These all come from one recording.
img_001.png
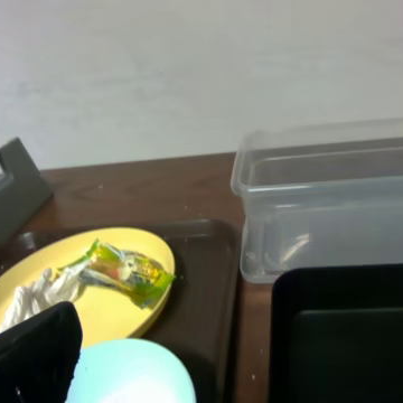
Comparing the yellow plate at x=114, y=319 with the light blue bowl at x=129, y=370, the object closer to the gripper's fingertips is the light blue bowl.
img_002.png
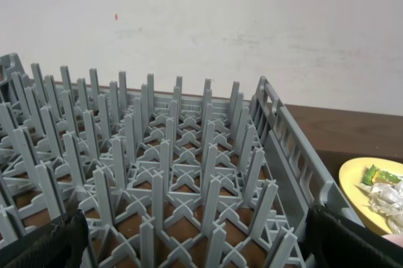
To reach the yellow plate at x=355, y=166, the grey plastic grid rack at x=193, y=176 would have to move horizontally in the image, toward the right.
